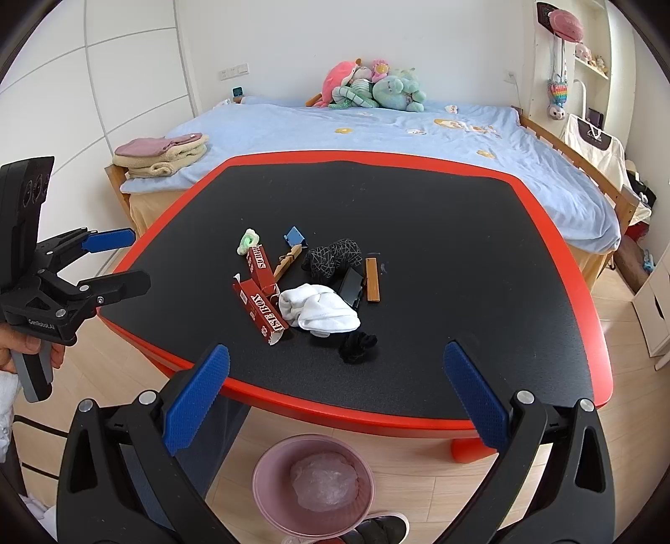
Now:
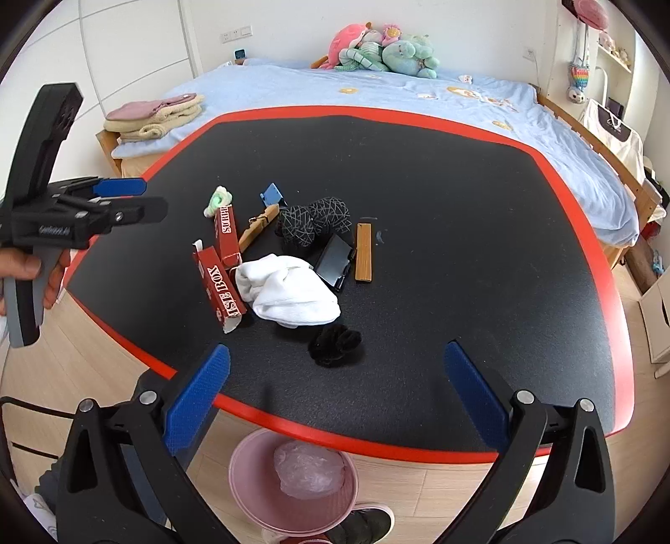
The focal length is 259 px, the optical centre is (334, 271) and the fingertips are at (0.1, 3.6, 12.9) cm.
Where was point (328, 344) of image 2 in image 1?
[354, 345]
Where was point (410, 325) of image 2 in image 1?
[411, 331]
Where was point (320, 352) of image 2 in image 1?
[348, 352]
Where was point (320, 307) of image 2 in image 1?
[347, 320]
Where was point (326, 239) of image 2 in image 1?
[344, 271]
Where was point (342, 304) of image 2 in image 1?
[360, 318]
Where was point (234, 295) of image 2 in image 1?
[277, 315]
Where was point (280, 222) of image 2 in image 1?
[309, 260]
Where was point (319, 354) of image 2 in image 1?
[347, 353]
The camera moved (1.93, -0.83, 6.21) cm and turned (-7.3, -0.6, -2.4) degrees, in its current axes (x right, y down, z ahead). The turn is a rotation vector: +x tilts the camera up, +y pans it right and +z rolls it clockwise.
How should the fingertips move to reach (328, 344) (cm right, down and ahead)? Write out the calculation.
In image 1: (354, 345)
Lens distortion: small
Corrected for the turn = (354, 345) rotated by (7.3, 0.6, 2.4) degrees = (354, 311)
Disparity in y = 311 - 344 = -33 px
Pixels from centre = 311 - 271 = 40 px
Depth = (focal length · move down - pixels from centre · move ahead) / disparity = (259 · (-0.83) - 40 · 6.21) / (-33) = (-214.97 - 248.4) / (-33) = -463.37 / (-33) = 14.0 cm
Right of the camera ≈ -0.4 cm
Down from the camera ≈ 4.1 cm
Offset = (right, down, depth) - fingertips = (-0.4, 4.1, 14.0) - (0.1, 3.6, 12.9) = (-0.5, 0.5, 1.1) cm
If I closed now, would that point be between the fingertips? maybe
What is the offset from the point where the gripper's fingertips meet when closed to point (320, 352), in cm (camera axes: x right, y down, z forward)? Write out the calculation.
In image 1: (348, 352)
Lens distortion: small
Corrected for the turn = (348, 352) rotated by (7.3, 0.6, 2.4) degrees = (348, 318)
Disparity in y = 318 - 352 = -34 px
Pixels from centre = 318 - 271 = 47 px
Depth = (focal length · move down - pixels from centre · move ahead) / disparity = (259 · (-0.83) - 47 · 6.21) / (-34) = (-214.97 - 291.87) / (-34) = -506.84 / (-34) = 14.9 cm
Right of the camera = (x - centre x) · depth / focal length = (320 - 334) · 14.9 / 259 = -0.8 cm
Down from the camera = (y - centre y) · depth / focal length = (352 - 271) · 14.9 / 259 = 4.7 cm
Offset = (right, down, depth) - fingertips = (-0.8, 4.7, 14.9) - (0.1, 3.6, 12.9) = (-0.9, 1.1, 2.0) cm
If I closed now, would that point be between the fingertips? no
